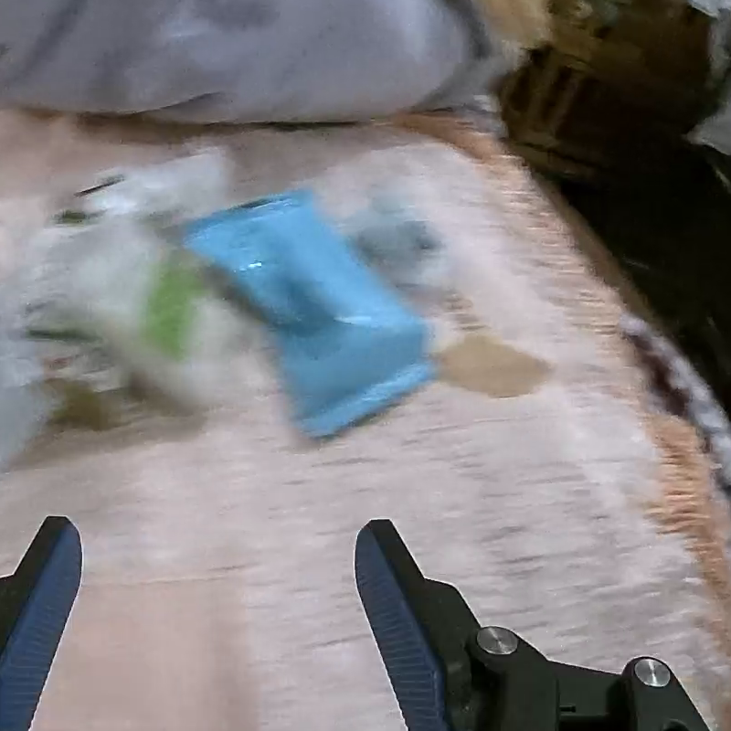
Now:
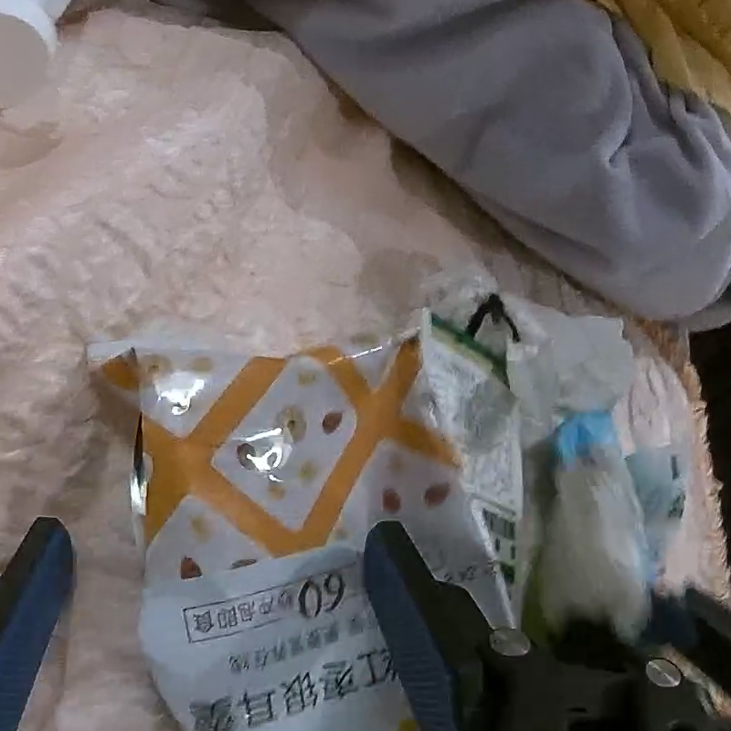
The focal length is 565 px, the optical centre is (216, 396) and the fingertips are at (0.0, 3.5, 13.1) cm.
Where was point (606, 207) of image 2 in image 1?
[191, 62]
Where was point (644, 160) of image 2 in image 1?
[224, 8]
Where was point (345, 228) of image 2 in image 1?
[36, 192]
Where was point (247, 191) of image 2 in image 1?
out of view
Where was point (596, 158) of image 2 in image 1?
[166, 37]
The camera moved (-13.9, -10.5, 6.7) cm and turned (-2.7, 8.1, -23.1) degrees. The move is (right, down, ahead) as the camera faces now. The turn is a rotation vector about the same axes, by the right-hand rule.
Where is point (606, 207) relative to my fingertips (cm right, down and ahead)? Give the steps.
Same point in image 1: (191, 62)
Lens distortion: too large to triangulate
Estimated depth ≈ 18.4 cm
Right of the camera ≈ 16.2 cm
Down from the camera ≈ -7.8 cm
Offset = (right, down, depth) - fingertips = (16.2, -7.8, 18.4) - (0.0, 3.5, 13.1) = (16.2, -11.3, 5.3) cm
Between the fingers? no
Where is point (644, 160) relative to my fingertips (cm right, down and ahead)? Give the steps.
Same point in image 1: (224, 8)
Lens distortion: too large to triangulate
Estimated depth ≈ 17.7 cm
Right of the camera ≈ 18.7 cm
Down from the camera ≈ -10.3 cm
Offset = (right, down, depth) - fingertips = (18.7, -10.3, 17.7) - (0.0, 3.5, 13.1) = (18.7, -13.8, 4.6) cm
Between the fingers? no
